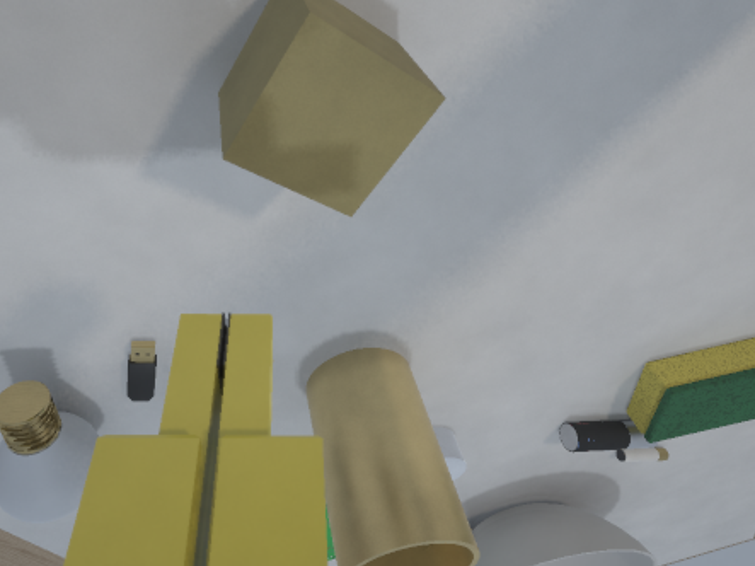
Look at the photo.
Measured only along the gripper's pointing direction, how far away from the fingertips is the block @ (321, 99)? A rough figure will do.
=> 6 centimetres
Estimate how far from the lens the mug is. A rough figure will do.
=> 25 centimetres
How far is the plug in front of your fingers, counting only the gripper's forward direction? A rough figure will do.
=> 7 centimetres
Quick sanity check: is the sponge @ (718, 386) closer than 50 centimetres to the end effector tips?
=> yes
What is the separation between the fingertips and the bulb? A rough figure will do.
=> 18 centimetres
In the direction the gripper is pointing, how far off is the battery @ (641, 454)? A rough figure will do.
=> 10 centimetres
